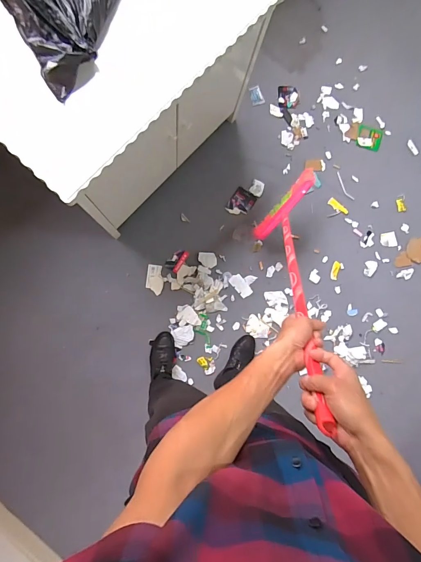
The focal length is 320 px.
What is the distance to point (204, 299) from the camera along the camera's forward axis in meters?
1.38

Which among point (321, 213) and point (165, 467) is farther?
point (321, 213)

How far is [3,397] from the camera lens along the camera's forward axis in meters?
1.41

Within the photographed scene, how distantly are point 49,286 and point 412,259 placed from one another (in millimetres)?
1649

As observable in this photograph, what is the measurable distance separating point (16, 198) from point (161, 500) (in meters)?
1.38

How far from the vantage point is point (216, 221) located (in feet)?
4.69

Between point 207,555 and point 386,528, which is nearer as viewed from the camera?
point 207,555

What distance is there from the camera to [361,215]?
4.923ft

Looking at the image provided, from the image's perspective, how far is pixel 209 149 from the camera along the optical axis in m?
1.39

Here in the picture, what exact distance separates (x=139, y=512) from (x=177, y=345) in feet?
3.57

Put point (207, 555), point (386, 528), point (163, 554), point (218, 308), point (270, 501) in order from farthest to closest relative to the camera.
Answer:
1. point (218, 308)
2. point (270, 501)
3. point (386, 528)
4. point (207, 555)
5. point (163, 554)

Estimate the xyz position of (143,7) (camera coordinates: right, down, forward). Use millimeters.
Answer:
(-164, -665, 791)

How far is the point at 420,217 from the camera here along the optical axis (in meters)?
1.53

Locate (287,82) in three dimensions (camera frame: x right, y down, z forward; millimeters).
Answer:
(350, -898, 1470)

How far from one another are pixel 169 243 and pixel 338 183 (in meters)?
0.82

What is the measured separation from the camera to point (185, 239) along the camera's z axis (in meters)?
1.40

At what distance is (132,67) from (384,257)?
128.0cm

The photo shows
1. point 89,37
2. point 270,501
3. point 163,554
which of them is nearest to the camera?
point 163,554

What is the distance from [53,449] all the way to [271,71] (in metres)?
1.89

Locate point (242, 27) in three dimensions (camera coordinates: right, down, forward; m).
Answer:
(0.080, -0.641, 0.820)

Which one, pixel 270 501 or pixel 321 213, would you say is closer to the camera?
pixel 270 501

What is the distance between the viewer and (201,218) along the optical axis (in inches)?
55.55

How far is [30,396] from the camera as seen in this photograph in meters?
1.42
